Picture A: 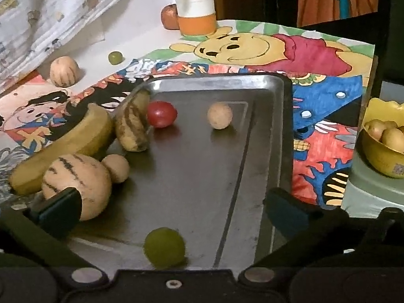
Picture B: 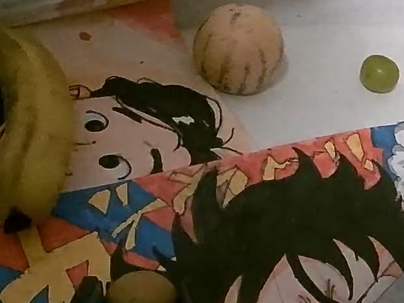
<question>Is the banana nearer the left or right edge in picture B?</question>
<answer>left</answer>
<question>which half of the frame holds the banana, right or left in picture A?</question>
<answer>left</answer>
